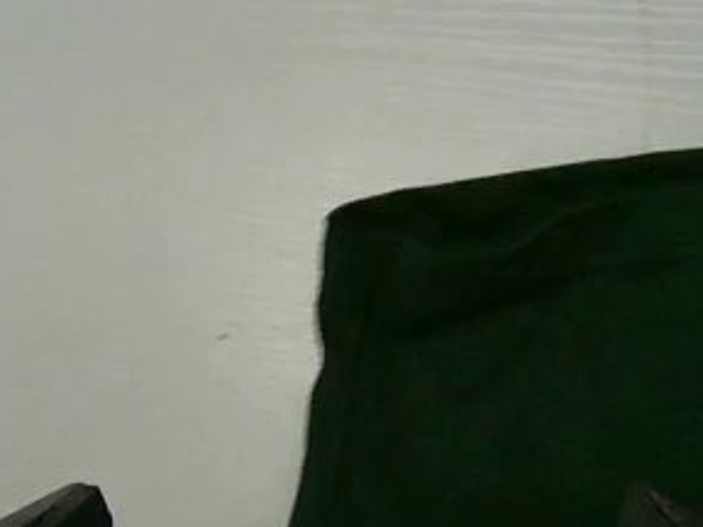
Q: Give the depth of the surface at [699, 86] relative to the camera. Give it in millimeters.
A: Roughly 299 mm from the viewpoint.
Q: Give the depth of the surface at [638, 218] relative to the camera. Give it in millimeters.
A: Roughly 292 mm from the viewpoint.
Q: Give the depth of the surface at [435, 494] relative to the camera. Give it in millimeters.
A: Roughly 292 mm from the viewpoint.
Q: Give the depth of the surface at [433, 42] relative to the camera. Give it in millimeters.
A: Roughly 325 mm from the viewpoint.
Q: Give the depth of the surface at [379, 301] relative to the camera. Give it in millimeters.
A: Roughly 310 mm from the viewpoint.
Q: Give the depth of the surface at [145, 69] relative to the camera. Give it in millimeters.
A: Roughly 351 mm from the viewpoint.
